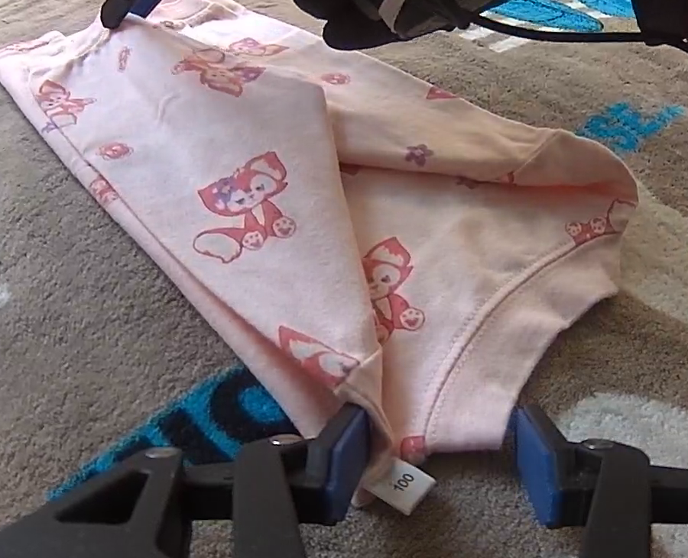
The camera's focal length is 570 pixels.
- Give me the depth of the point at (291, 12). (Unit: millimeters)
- 367 millimeters
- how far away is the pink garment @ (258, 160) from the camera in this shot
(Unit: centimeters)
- 21.8 centimeters
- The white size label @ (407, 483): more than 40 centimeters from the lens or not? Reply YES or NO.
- NO
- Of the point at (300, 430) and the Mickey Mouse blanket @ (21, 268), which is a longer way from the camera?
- The Mickey Mouse blanket @ (21, 268)
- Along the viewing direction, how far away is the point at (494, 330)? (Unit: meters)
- 0.175 meters
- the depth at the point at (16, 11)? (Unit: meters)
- 0.398 meters
